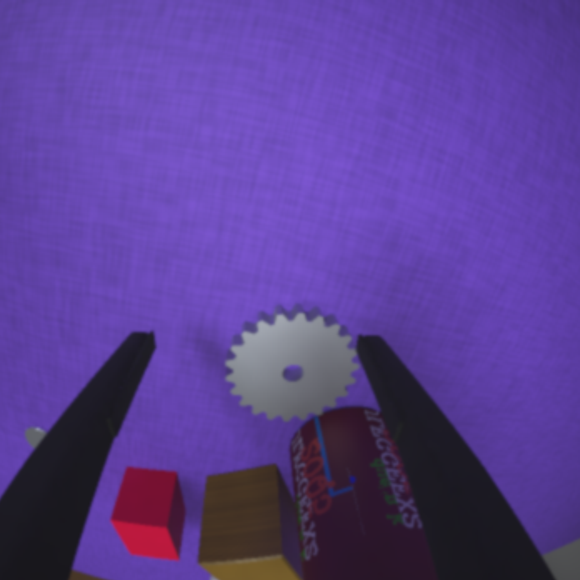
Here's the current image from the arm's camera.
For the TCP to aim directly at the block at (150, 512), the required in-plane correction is 2.2 in to the left and 4.2 in down.
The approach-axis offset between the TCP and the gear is 0.9 in.
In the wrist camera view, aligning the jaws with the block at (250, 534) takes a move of 0.1 in to the left and 3.9 in down.
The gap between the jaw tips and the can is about 2.7 in.
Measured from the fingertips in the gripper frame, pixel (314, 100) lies 0.8 in to the right, 2.8 in up and 1.2 in forward.
